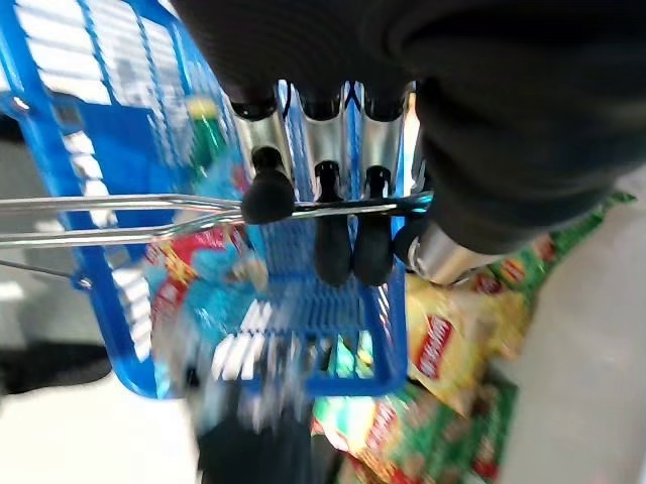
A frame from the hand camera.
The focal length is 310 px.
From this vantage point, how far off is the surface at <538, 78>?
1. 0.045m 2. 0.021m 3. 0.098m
1
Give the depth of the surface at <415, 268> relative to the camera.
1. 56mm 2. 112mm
2
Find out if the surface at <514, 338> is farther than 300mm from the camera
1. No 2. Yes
2
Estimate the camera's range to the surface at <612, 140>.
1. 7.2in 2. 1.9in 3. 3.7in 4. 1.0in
2
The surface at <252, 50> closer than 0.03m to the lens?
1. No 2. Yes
1
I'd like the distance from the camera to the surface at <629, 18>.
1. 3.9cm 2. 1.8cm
1
